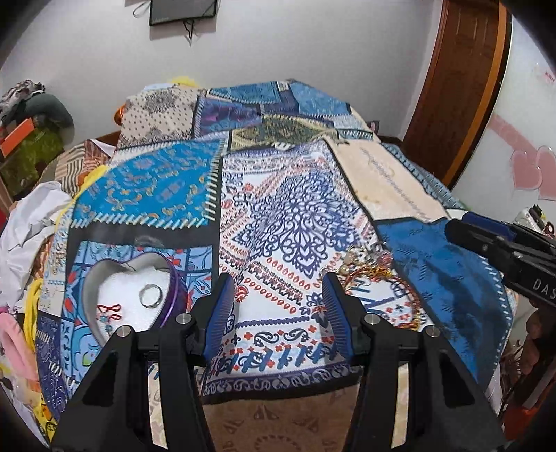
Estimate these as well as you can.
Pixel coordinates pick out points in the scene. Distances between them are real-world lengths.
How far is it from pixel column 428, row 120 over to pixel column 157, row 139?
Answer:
212.2 cm.
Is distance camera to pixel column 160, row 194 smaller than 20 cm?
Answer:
No.
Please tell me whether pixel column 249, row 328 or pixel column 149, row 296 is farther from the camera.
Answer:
Pixel column 149, row 296.
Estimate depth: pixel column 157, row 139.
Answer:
44.2 cm.
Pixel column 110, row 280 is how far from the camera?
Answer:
14.6 cm.
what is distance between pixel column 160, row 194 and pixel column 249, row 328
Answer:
21.4 cm.
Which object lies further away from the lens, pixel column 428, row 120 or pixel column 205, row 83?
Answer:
Pixel column 428, row 120.
